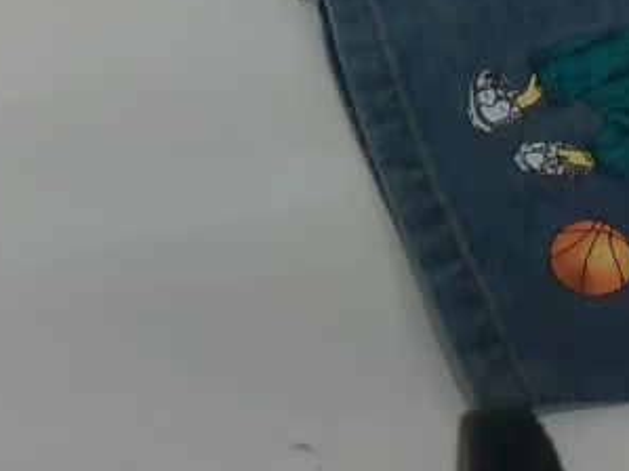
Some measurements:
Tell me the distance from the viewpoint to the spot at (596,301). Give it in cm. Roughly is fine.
37
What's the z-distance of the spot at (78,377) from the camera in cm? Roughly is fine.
38
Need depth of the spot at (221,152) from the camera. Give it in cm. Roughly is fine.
39
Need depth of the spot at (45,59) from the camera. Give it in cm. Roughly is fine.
41
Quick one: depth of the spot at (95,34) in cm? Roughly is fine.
41
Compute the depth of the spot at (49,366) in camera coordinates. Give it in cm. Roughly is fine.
38
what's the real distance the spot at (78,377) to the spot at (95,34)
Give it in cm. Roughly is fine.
11
